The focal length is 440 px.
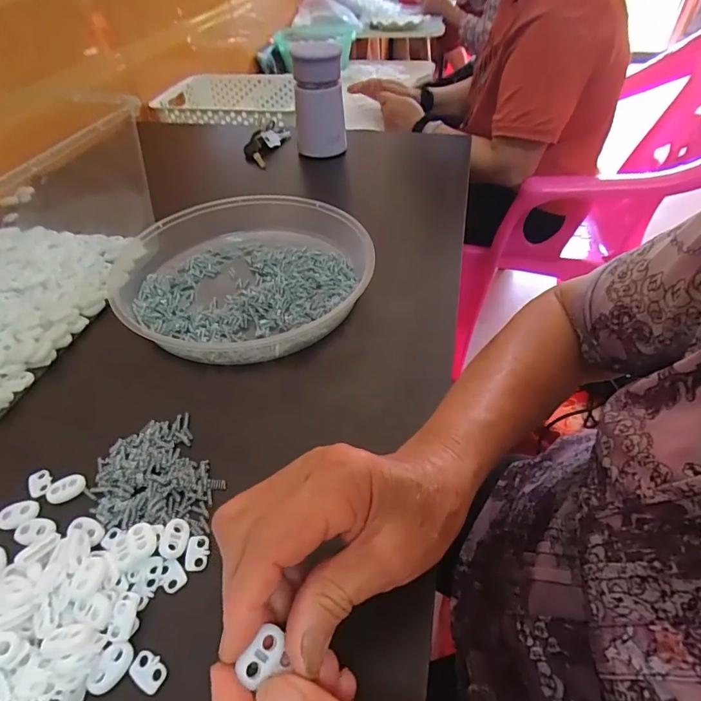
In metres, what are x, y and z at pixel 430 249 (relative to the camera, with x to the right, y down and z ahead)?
(0.182, -0.229, 1.006)

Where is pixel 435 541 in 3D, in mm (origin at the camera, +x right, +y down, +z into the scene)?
(37, 83, 192)

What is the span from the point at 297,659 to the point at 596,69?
3.134ft

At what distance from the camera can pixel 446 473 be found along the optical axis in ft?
0.694

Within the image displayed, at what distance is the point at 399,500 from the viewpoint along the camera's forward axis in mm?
186

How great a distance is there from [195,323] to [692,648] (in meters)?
0.378

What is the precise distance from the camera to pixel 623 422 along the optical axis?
250mm

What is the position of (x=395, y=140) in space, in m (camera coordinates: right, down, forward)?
(0.074, -0.348, 0.735)

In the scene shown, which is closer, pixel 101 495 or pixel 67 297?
pixel 101 495

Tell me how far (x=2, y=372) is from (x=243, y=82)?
0.902 meters

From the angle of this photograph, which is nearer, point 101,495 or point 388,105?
point 101,495

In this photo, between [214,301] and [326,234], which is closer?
[214,301]

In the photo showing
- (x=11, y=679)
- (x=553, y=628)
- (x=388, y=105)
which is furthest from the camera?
(x=388, y=105)

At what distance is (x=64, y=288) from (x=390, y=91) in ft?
2.851

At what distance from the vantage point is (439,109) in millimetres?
1123

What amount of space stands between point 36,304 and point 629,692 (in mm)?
502

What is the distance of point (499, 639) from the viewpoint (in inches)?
11.92

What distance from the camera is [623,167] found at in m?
1.176

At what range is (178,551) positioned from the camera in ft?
0.837

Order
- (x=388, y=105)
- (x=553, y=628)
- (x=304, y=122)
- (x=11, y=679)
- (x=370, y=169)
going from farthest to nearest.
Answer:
(x=388, y=105), (x=370, y=169), (x=304, y=122), (x=553, y=628), (x=11, y=679)

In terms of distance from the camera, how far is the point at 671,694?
0.191 metres

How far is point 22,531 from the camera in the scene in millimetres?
267

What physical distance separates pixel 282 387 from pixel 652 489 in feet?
0.799
